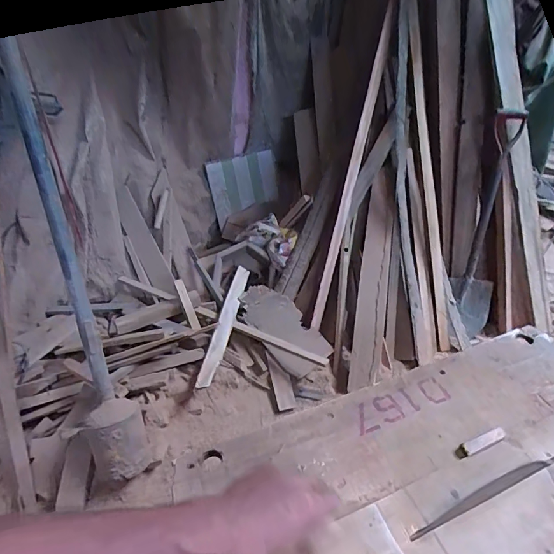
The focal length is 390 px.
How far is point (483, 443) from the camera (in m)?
0.58
